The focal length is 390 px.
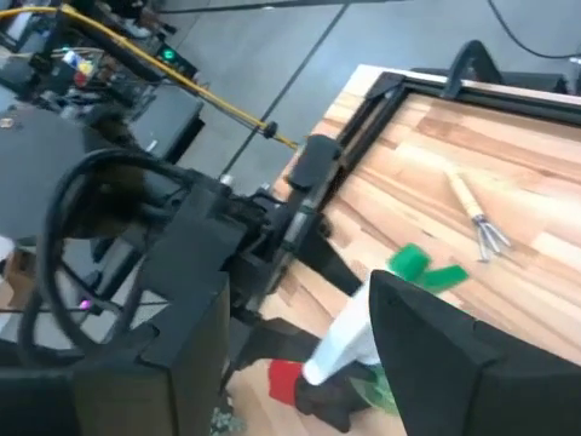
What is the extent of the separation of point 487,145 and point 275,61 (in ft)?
9.587

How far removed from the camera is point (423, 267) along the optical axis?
179 millimetres

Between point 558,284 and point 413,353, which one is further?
point 558,284

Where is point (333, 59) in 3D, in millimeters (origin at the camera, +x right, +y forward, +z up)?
(279, 2619, 1046)

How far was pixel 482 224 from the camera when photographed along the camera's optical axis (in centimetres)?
51.5

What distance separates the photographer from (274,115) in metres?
2.814

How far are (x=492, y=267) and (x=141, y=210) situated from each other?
0.425 metres

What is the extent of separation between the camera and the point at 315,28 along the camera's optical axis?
300.1cm

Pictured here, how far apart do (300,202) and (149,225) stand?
0.095 metres

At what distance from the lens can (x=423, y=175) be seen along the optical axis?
618 mm

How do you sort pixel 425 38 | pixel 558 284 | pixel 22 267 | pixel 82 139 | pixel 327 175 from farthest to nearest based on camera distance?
pixel 22 267 → pixel 425 38 → pixel 558 284 → pixel 327 175 → pixel 82 139

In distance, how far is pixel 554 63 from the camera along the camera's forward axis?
153.3 cm

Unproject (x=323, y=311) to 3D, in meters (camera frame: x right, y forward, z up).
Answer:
(0.052, 0.627, -0.149)

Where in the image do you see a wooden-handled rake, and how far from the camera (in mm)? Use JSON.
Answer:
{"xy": [475, 218], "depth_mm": 516}

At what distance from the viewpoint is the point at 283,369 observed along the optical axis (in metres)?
0.556

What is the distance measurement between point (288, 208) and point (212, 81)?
13.524 ft

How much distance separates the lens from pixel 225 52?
4.133 metres

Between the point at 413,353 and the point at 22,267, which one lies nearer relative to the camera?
the point at 413,353
